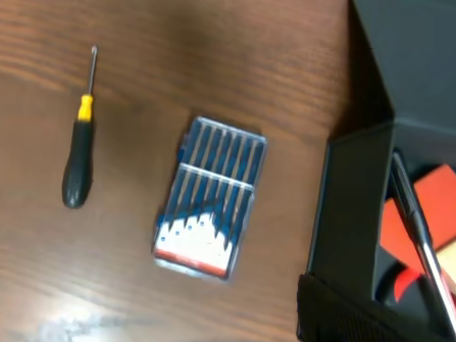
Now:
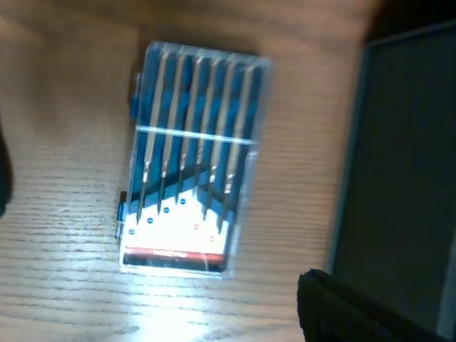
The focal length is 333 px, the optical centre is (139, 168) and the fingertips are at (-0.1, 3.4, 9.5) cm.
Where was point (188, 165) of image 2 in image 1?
[209, 197]
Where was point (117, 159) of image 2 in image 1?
[162, 188]
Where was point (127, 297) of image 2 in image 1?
[151, 291]
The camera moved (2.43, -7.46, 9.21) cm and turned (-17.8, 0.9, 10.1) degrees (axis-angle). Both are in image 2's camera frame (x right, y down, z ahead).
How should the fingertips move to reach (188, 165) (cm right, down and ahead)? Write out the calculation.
Same point in image 1: (209, 197)
Lens distortion: small
With the camera's turn undone = (209, 197) rotated by (17.8, -0.9, -10.1) degrees = (200, 80)
Disparity in y = 80 - 165 = -85 px
Pixels from centre = 80 - 168 = -88 px
Depth = (focal length × move down - pixels from centre × move ahead) / disparity = (333 × (-7.46) - (-88) × 9.21) / (-85) = (-2484.18 - (-810.48)) / (-85) = -1673.7 / (-85) = 19.7 cm
Right of the camera = (x - centre x) × depth / focal length = (188 - 139) × 19.7 / 333 = 2.9 cm
Down from the camera = (y - centre y) × depth / focal length = (165 - 168) × 19.7 / 333 = -0.2 cm
Offset = (right, down, depth) - fingertips = (2.9, -0.2, 19.7) - (-0.1, 3.4, 9.5) = (3.0, -3.6, 10.2) cm
Between the fingers? no
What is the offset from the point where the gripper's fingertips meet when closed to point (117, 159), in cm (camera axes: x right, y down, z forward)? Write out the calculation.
Same point in image 1: (162, 188)
Lens distortion: small
With the camera's turn undone = (162, 188) rotated by (17.8, -0.9, -10.1) degrees = (151, 79)
Disparity in y = 79 - 159 = -80 px
Pixels from centre = 79 - 168 = -89 px
Depth = (focal length × move down - pixels from centre × move ahead) / disparity = (333 × (-7.46) - (-89) × 9.21) / (-80) = (-2484.18 - (-819.69)) / (-80) = -1664.49 / (-80) = 20.8 cm
Right of the camera = (x - centre x) × depth / focal length = (117 - 139) × 20.8 / 333 = -1.4 cm
Down from the camera = (y - centre y) × depth / focal length = (159 - 168) × 20.8 / 333 = -0.6 cm
Offset = (right, down, depth) - fingertips = (-1.4, -0.6, 20.8) - (-0.1, 3.4, 9.5) = (-1.3, -4.0, 11.3) cm
Between the fingers? no
